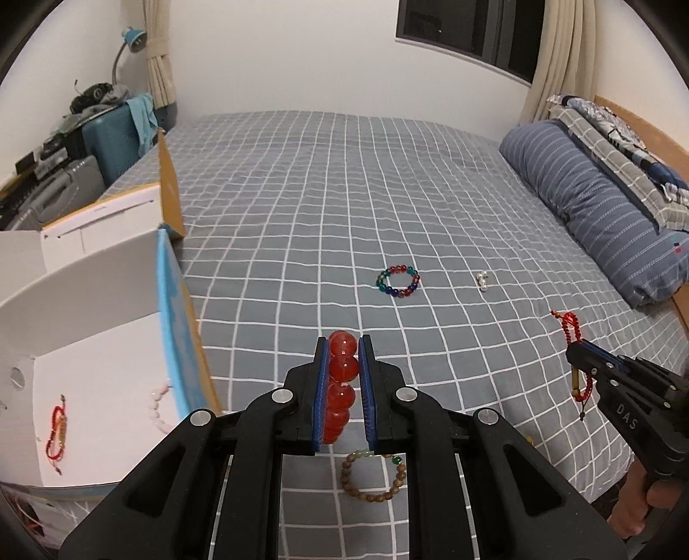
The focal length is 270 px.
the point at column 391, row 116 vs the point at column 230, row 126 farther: The point at column 391, row 116
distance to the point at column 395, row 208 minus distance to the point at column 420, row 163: -22.7 cm
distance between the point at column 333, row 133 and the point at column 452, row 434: 95.6 cm
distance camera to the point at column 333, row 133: 82.9 cm
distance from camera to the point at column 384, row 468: 19.8 cm
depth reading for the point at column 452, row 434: 6.2 cm
